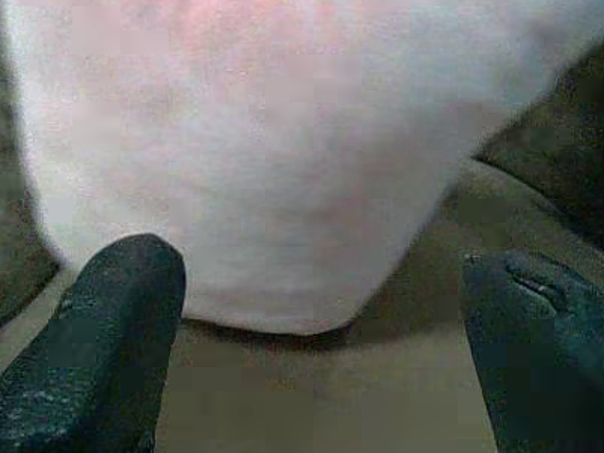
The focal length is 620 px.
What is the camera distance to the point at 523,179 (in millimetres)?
589

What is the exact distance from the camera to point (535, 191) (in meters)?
0.583

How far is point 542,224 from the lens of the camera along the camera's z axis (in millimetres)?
552

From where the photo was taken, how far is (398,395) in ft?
1.480

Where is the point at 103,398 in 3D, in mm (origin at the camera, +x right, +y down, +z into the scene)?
(-20, 18, 62)

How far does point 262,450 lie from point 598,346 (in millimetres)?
402

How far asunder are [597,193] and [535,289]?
1.575ft

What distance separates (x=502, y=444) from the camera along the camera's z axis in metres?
0.088

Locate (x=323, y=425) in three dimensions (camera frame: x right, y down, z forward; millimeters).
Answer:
(15, 143, 444)

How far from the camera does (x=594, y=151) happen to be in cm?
49.6

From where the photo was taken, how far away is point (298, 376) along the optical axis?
47.0cm

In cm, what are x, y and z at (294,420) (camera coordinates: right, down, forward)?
(-0.6, 14.2, 44.9)

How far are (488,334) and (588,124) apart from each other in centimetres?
45.1

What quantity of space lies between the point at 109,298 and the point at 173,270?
2.2 cm

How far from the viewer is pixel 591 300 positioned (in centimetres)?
7.6

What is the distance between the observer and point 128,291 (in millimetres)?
76
